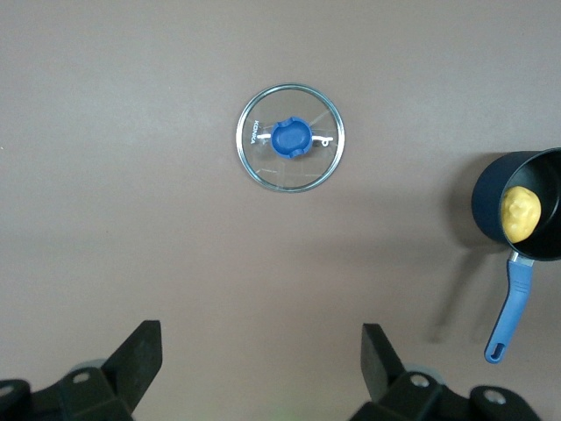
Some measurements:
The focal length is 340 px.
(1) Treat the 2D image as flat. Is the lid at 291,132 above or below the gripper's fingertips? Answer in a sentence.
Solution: The lid at 291,132 appears above the gripper's fingertips in the 2D image.
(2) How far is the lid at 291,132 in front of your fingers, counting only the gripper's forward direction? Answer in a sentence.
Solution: The gripper's remaining advance to be level with the lid at 291,132 is 0.351 m.
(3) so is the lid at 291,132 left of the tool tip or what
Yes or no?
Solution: No.
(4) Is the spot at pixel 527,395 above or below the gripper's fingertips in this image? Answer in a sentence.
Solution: The spot at pixel 527,395 appears below the gripper's fingertips in the image.
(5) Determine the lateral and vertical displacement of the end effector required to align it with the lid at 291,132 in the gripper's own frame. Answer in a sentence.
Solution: The in-plane displacement from the gripper axis to the lid at 291,132 amounts to 0.022 m to the right and 0.153 m up.
